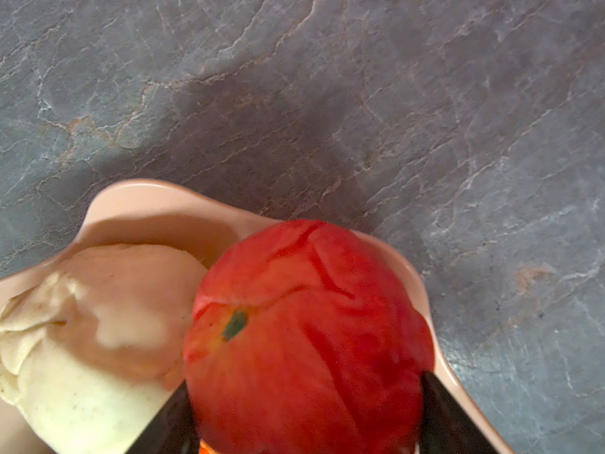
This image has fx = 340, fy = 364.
farther one between the point at (126, 343) and the point at (266, 359)	The point at (126, 343)
lens-to-point at (547, 413) distance	18.6 cm
the point at (99, 74) range from camera	18.9 cm
estimated depth of the point at (185, 133)	18.8 cm
viewer distance to the point at (60, 200)	19.9 cm
the point at (395, 60) range from camera	17.4 cm
line length the point at (99, 74) to the point at (547, 413)	29.5 cm
